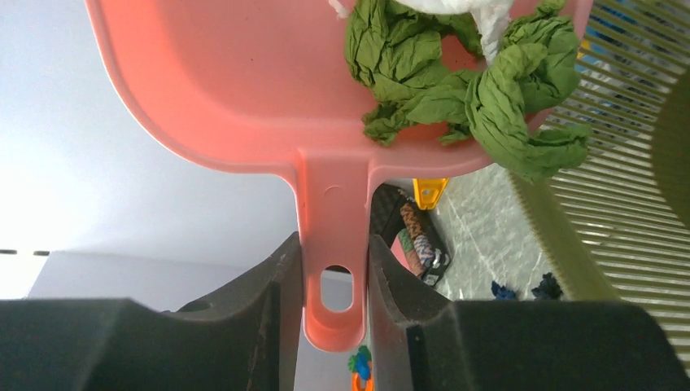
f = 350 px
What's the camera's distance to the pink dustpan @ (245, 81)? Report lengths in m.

0.130 meters

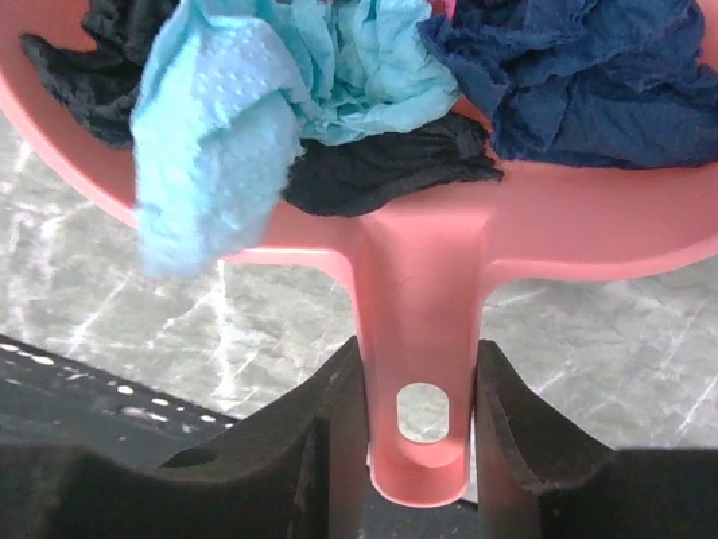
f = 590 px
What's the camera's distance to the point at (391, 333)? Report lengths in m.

0.125 meters

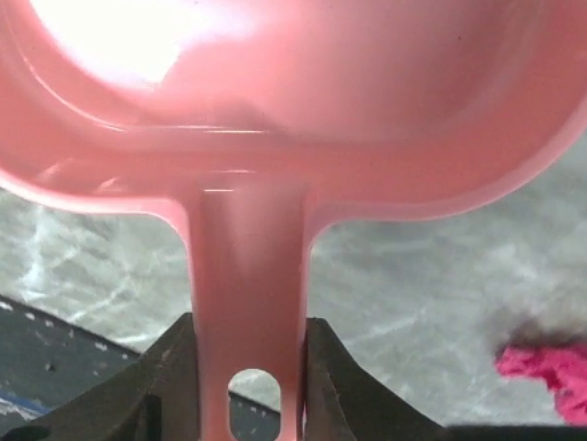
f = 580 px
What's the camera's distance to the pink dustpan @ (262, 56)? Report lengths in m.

0.136 meters

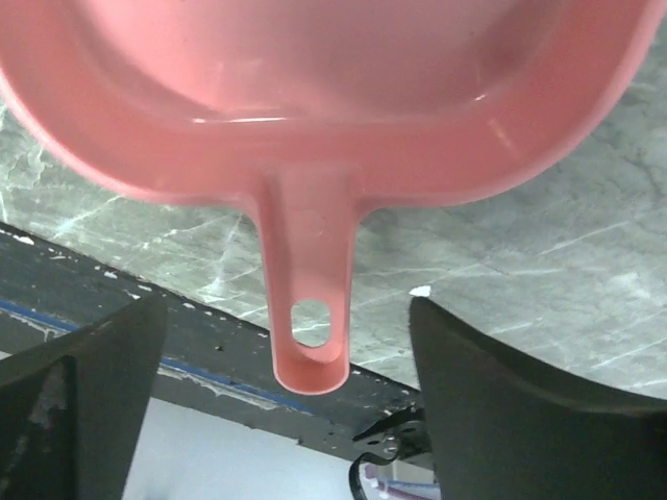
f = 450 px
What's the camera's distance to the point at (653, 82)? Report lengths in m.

0.127 meters

